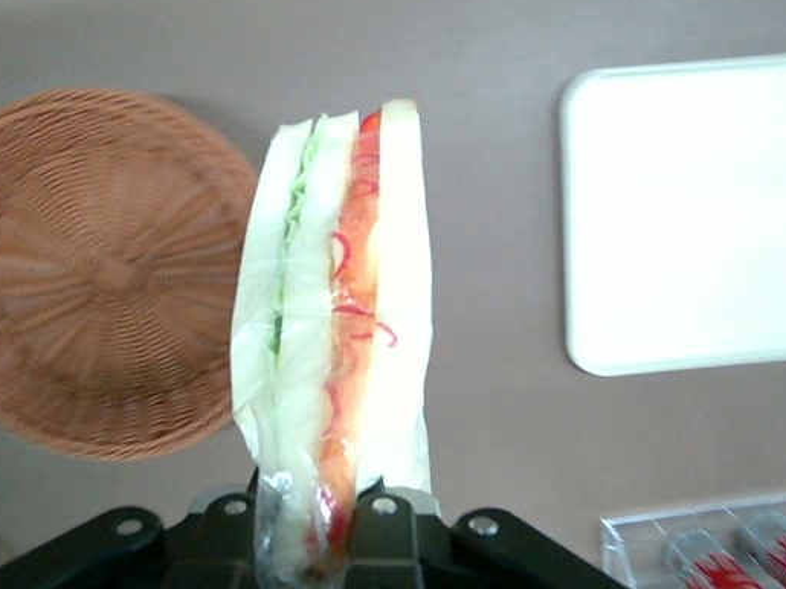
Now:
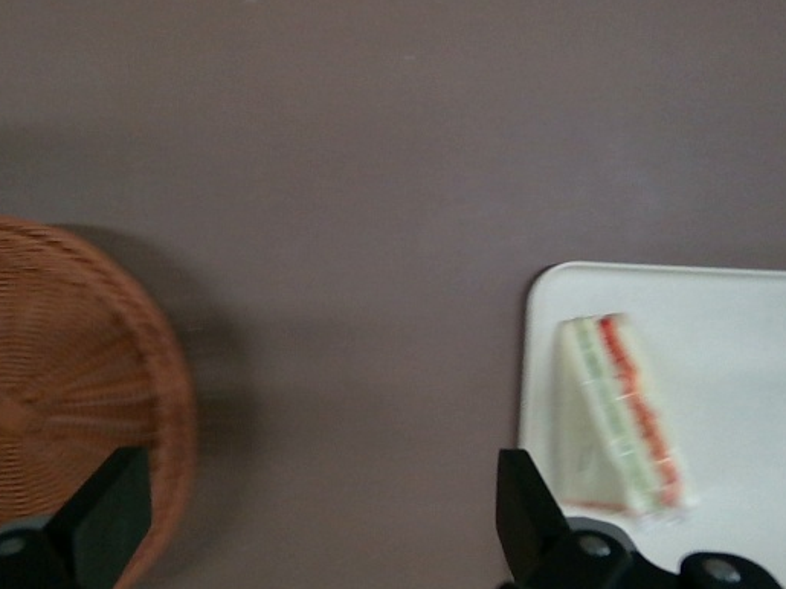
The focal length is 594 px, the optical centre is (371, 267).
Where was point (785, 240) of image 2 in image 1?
out of view
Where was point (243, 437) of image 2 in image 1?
hidden
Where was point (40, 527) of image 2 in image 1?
on the gripper
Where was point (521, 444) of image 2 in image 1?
[566, 244]
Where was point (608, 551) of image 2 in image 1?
on the gripper
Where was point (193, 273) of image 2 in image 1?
[256, 127]
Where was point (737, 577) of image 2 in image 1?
on the gripper
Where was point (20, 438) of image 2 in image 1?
[128, 295]
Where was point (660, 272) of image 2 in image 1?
[676, 71]
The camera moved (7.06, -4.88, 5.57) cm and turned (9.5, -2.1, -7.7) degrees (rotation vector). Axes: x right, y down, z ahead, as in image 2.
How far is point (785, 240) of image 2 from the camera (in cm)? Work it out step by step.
Same point in image 1: out of view, so can't triangulate
Estimated depth ≈ 44.9 cm
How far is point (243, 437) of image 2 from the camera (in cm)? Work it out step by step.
Same point in image 1: hidden, so can't triangulate
Estimated depth ≈ 45.4 cm
